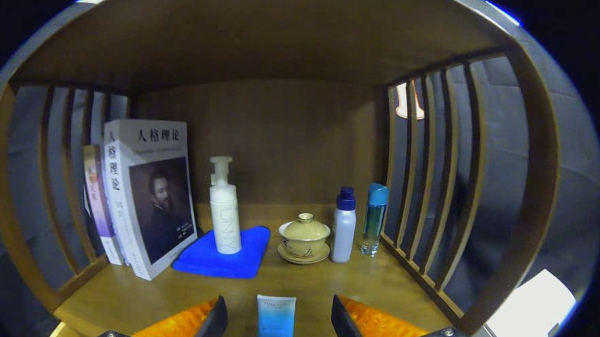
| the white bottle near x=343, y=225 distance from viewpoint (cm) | 32.0 |
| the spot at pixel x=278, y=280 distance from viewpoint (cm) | 27.7 |
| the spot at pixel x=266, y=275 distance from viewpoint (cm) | 28.7 |
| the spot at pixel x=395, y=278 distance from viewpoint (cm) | 27.9 |
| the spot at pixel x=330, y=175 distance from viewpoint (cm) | 44.0 |
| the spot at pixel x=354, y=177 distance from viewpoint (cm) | 44.5 |
